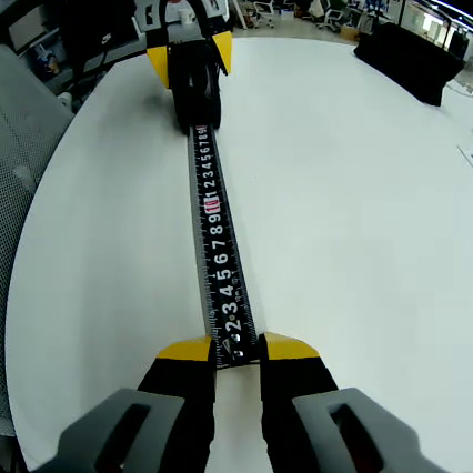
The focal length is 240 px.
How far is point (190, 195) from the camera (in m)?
0.17
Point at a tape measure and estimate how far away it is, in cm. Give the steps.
Location: (225, 300)
Endpoints: (196, 250), (236, 241)
Span in pixels = √((236 − 196)² + (250 − 241)²) = 41 px
Real span ≈ 2.4 cm
Distance = focal length × real span / span in pixels = 240 × 2.4 / 41 = 14.0 cm
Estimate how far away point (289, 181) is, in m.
0.18
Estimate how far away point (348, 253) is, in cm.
14.5
